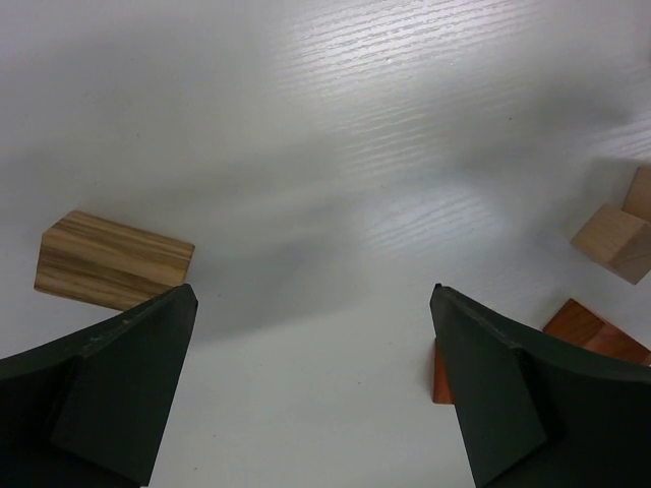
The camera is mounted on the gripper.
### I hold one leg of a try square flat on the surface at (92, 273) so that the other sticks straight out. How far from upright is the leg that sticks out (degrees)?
3

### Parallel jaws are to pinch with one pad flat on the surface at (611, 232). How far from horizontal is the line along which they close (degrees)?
0

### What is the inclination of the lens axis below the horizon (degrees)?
65

